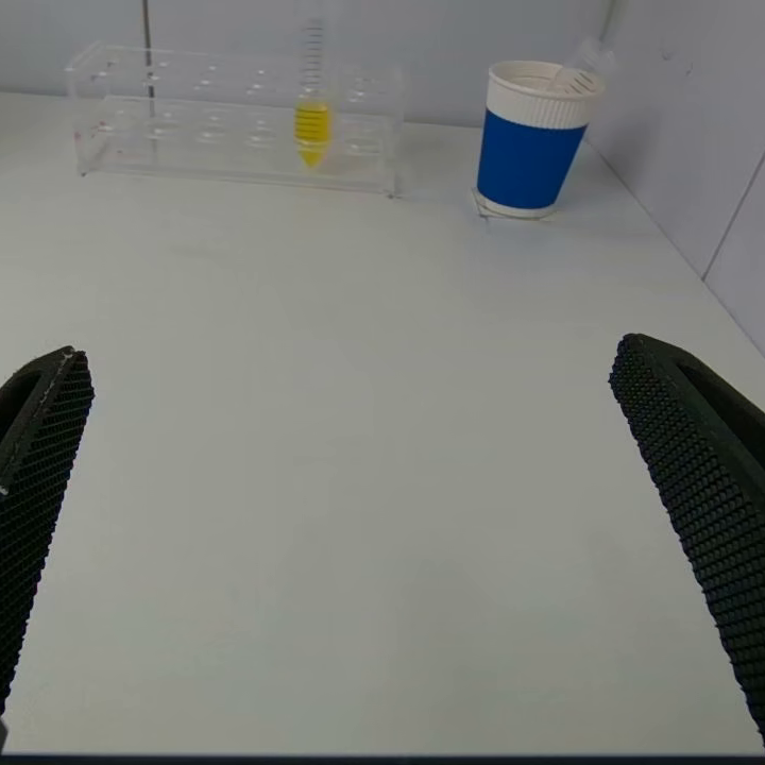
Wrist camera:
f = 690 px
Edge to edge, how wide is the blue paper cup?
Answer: About 6.4 cm.
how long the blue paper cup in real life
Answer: About 11.0 cm.
